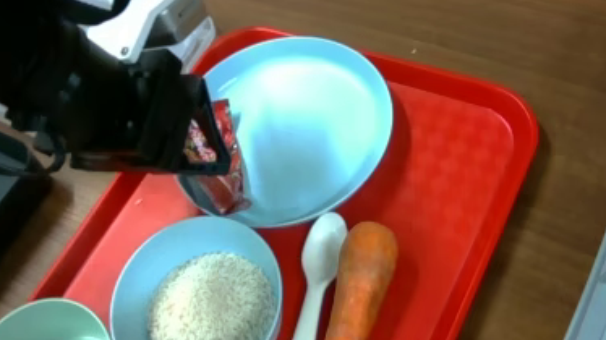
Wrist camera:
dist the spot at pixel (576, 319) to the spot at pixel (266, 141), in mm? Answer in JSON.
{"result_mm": 261}
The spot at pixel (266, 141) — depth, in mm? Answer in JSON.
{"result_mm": 443}
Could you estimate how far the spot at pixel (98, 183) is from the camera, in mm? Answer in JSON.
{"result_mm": 466}
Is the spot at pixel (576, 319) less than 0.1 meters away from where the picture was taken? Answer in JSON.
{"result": false}
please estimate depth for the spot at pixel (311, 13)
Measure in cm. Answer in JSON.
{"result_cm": 51.8}
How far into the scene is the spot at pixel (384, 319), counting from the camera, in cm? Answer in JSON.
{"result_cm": 34.8}
